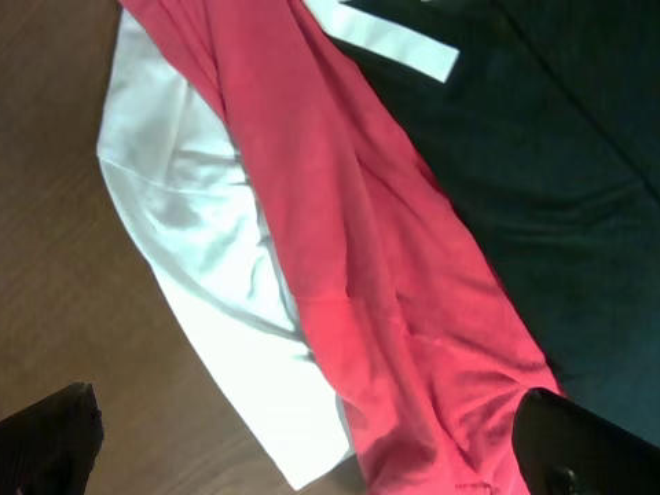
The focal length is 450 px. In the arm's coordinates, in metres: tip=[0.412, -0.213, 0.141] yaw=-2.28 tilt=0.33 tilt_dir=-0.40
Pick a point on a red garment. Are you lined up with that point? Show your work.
Red garment: at (428, 356)
Going straight down, the gripper lands at: (334, 285)
Gap right in the picture ≈ 0.048 m
Gap up in the picture ≈ -0.037 m
Picture right, in the arm's axes = (cos(yaw), sin(yaw)) = (cos(-2.28), sin(-2.28)) = (-0.651, -0.759)
Picture up, in the arm's axes = (-sin(yaw), cos(yaw)) = (0.759, -0.651)
Move = gap right * picture right + gap up * picture up = 0.048 * (-0.651, -0.759) + (-0.037) * (0.759, -0.651) = (-0.059, -0.012) m
Goal = tip + move = (0.412, -0.213) + (-0.059, -0.012) = (0.353, -0.225) m
Distance to move = sqrt((-0.059)^2 + (-0.012)^2) = 0.060 m
Lined up (within 0.02 m)? 0.060 >= 0.02, so no
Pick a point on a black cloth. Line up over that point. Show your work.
Black cloth: at (578, 131)
Going straight down, the gripper lands at: (334, 285)
Gap right in the picture ≈ 0.108 m
Gap up in the picture ≈ 0.073 m
Picture right, in the arm's axes = (cos(yaw), sin(yaw)) = (cos(-2.28), sin(-2.28)) = (-0.651, -0.759)
Picture up, in the arm's axes = (-sin(yaw), cos(yaw)) = (0.759, -0.651)
Move = gap right * picture right + gap up * picture up = 0.108 * (-0.651, -0.759) + 0.073 * (0.759, -0.651) = (-0.015, -0.129) m
Goal = tip + move = (0.412, -0.213) + (-0.015, -0.129) = (0.397, -0.342) m
Distance to move = sqrt((-0.015)^2 + (-0.129)^2) = 0.130 m
Lined up already (within 0.02 m)? 0.130 >= 0.02, so no
